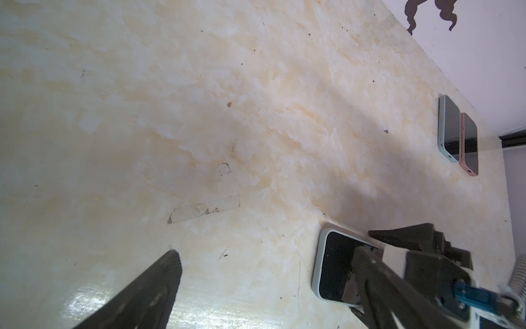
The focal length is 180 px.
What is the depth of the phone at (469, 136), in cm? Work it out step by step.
Actual size ≈ 15.2 cm
Edge pixels: (469, 116), (469, 174)
Size in pixels = 174 − 116 = 58 px
Depth = focal length × actual size ÷ size in pixels = 180 × 15.2 ÷ 58 = 47.2 cm
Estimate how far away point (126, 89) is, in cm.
16.9
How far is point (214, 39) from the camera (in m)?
0.22
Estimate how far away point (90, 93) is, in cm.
15.7
